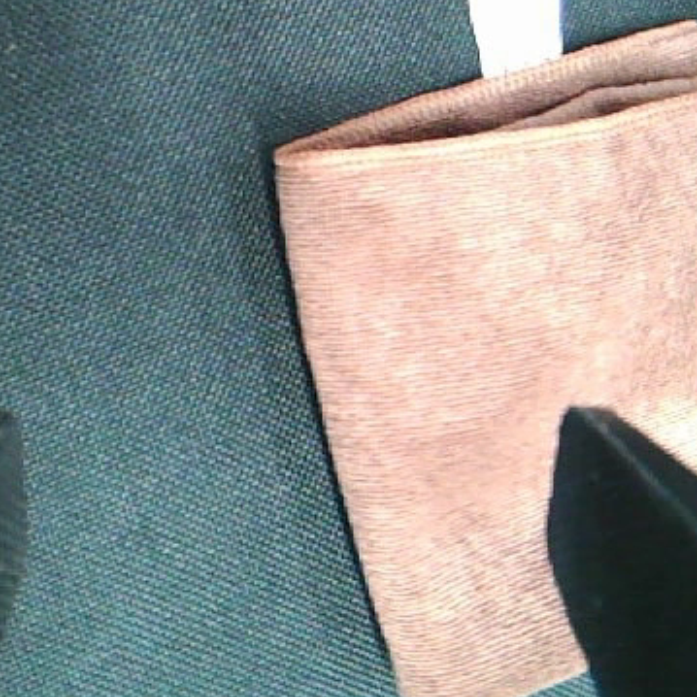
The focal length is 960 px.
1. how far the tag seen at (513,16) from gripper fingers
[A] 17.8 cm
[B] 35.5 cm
[A]
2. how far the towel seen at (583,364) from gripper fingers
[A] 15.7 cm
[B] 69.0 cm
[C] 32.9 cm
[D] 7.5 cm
[A]
